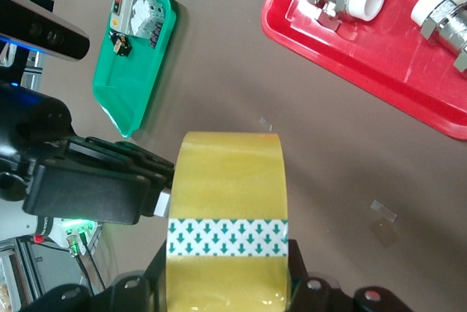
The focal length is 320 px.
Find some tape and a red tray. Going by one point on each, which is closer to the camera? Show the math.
Tape: pixel (227, 271), depth ≈ 11.2 cm
Red tray: pixel (383, 55), depth ≈ 37.3 cm
Comparison: 11.2 < 37.3
Answer: tape
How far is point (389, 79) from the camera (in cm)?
36.5
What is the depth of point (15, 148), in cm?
15.2
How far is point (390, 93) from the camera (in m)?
0.35
